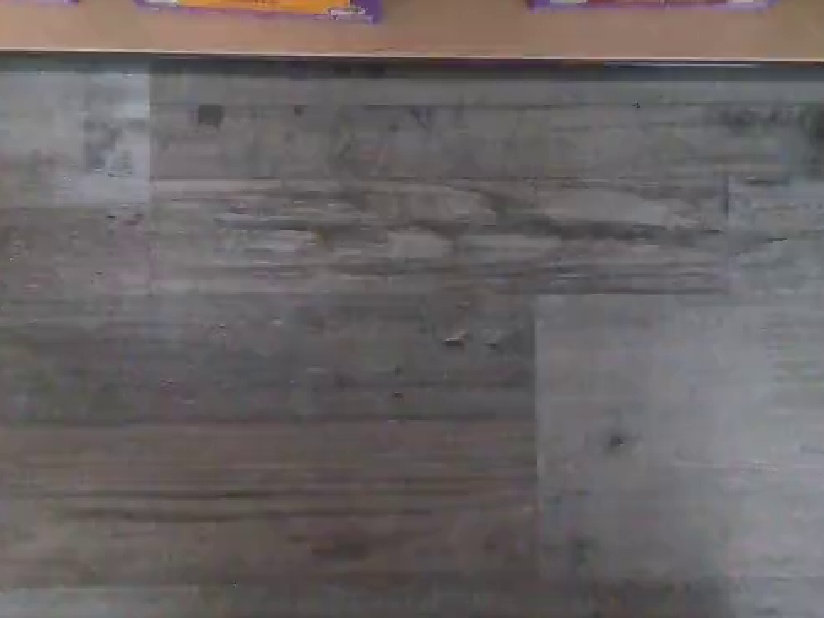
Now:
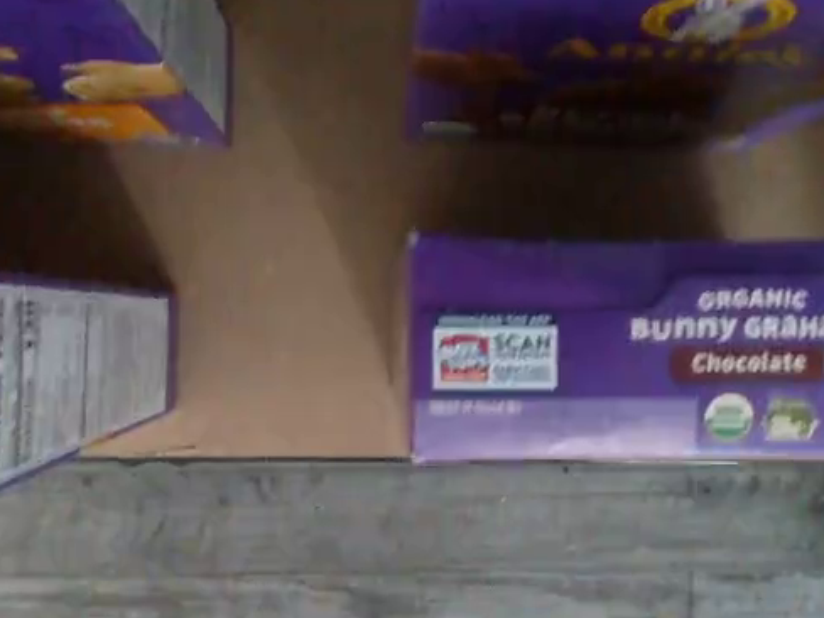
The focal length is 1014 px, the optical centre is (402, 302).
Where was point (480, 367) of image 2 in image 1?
out of view
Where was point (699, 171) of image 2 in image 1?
out of view
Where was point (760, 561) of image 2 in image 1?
[777, 171]
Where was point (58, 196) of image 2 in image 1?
out of view
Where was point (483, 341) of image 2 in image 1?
out of view
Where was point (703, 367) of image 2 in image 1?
out of view
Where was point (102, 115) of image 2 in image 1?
out of view
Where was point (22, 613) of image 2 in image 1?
[252, 204]
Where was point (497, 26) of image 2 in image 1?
out of view
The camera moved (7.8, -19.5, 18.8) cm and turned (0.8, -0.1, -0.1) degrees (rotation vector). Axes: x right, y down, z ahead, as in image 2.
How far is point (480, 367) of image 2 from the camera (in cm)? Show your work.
In image 1: out of view, so can't triangulate
Depth by eye: about 20.3 cm
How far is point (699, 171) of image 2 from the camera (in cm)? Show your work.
In image 1: out of view, so can't triangulate
Depth by eye: about 40.7 cm
